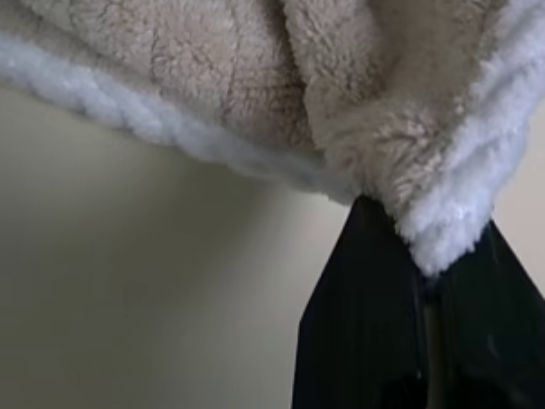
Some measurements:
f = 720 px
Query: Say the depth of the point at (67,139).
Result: Looks like 0.152 m.
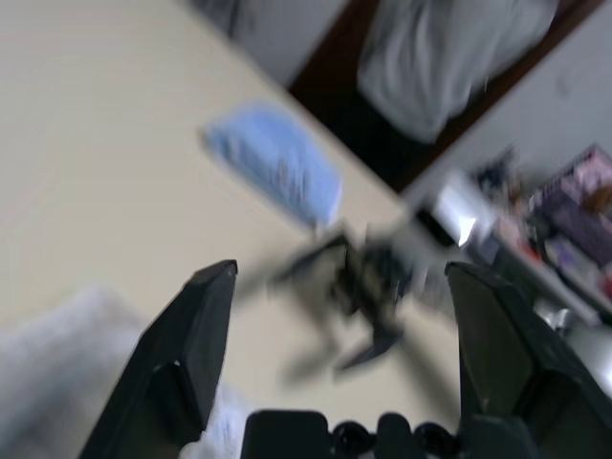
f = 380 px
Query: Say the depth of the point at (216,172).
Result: Looks like 0.454 m.
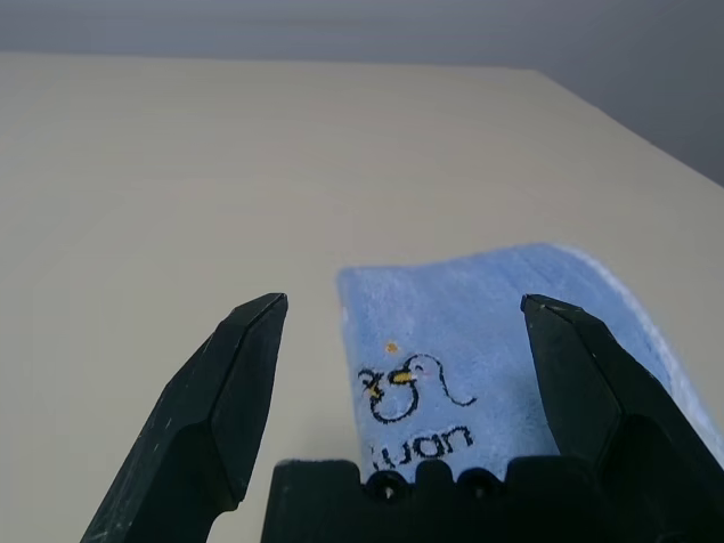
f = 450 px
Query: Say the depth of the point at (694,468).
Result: Looks like 0.067 m.
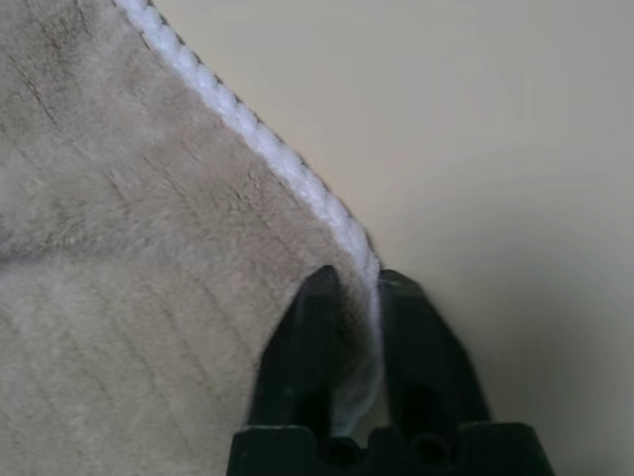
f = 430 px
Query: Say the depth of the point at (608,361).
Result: Looks like 0.124 m.
